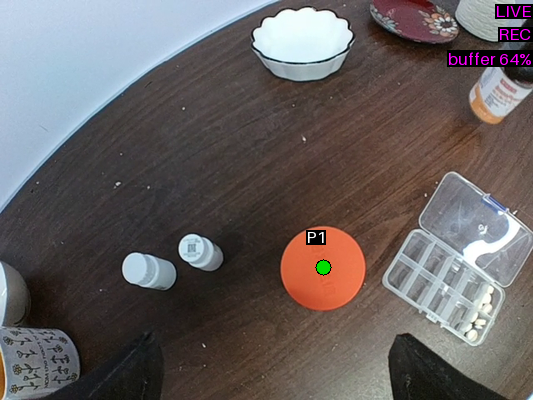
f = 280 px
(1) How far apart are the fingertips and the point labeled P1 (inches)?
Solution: 3.1
